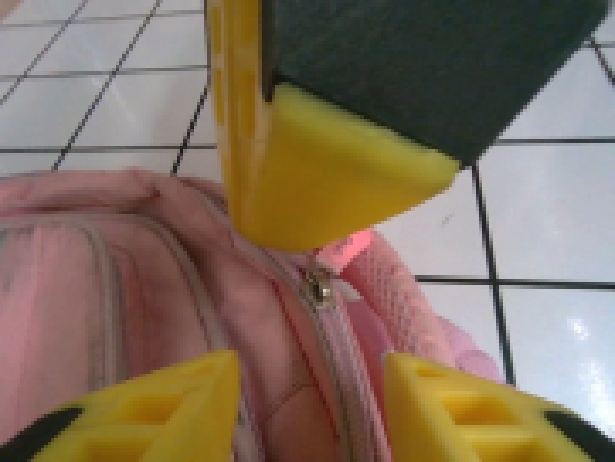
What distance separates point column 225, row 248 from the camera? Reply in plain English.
The depth is 16.2 cm.

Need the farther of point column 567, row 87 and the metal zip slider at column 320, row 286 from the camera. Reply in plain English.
Point column 567, row 87, by depth.

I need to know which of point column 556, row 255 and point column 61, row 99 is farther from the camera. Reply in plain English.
Point column 61, row 99 is the more distant one.

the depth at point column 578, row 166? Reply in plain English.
I'd estimate 22.4 cm.

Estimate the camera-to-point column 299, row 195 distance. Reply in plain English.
The depth is 6.1 cm.

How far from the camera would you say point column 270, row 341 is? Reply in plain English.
About 13.8 cm from the camera.

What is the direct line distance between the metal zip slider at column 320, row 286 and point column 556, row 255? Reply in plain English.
14.4 cm or so.

